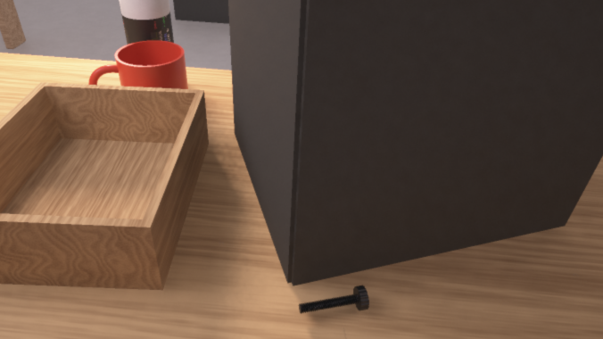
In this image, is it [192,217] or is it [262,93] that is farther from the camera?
[192,217]

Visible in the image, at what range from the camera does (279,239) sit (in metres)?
0.392

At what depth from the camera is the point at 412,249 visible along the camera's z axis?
0.405 meters

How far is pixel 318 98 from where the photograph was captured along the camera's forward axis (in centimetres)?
28.0

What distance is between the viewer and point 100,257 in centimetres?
35.1

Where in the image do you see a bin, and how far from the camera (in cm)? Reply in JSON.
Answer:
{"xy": [69, 176], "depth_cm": 48.1}

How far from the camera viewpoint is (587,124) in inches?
14.79

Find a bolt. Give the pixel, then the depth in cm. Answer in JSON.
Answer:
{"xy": [340, 301], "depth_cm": 36.0}

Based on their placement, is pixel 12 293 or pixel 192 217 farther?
pixel 192 217

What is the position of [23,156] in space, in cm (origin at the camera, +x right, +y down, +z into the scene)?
(-28.5, -1.3, 46.3)

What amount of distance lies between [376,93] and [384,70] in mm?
16

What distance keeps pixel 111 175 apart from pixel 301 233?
0.249 meters

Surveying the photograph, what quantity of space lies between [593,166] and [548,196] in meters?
0.048

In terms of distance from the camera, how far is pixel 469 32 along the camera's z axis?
28.5cm

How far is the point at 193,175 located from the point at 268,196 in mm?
100

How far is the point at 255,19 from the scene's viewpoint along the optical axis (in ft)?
1.175

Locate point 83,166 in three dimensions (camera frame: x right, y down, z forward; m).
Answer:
(-0.239, -0.003, 0.496)

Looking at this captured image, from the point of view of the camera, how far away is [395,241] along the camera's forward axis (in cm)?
39.1
